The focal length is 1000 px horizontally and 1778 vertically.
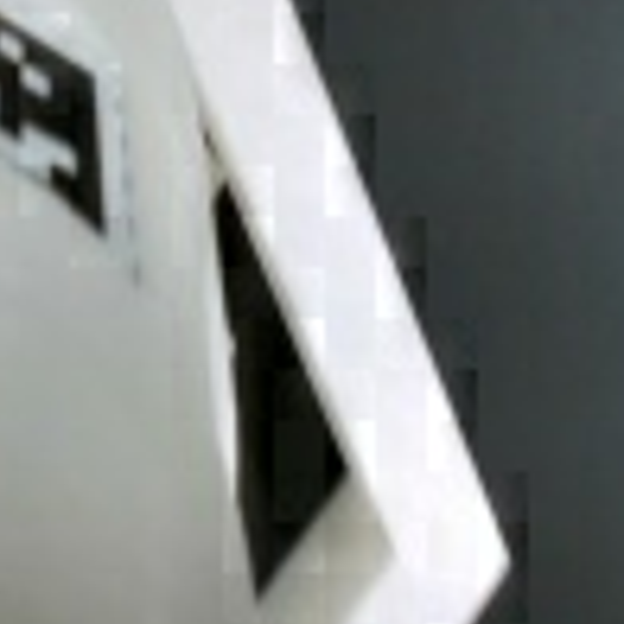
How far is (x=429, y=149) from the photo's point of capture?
0.25 meters

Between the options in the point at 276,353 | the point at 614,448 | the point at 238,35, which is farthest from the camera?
the point at 614,448

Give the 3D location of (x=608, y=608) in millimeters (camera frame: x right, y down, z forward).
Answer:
(77, 44, 278)

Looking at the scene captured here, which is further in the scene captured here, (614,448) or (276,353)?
(614,448)

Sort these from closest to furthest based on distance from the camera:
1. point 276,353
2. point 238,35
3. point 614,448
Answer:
1. point 238,35
2. point 276,353
3. point 614,448

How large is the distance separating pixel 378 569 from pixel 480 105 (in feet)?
0.23

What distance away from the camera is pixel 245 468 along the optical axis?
0.24 meters

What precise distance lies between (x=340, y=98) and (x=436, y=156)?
2.6 cm

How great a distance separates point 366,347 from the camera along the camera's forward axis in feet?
0.70

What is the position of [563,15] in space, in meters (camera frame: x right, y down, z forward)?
(0.060, -0.040, 0.252)

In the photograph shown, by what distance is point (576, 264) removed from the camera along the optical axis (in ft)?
0.86

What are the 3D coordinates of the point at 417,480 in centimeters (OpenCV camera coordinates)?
(2.2, 2.1, 22.2)

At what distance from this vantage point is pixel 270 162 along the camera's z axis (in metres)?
0.20

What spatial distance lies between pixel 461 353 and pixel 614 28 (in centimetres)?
5.7

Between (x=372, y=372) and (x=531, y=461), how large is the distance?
0.07 m

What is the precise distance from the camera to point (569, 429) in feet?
0.88

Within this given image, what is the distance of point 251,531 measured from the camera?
243 millimetres

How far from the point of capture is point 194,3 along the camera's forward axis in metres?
0.19

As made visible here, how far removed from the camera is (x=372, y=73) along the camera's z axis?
0.784 feet

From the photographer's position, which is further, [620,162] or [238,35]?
[620,162]

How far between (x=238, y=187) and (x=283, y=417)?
1.94 inches
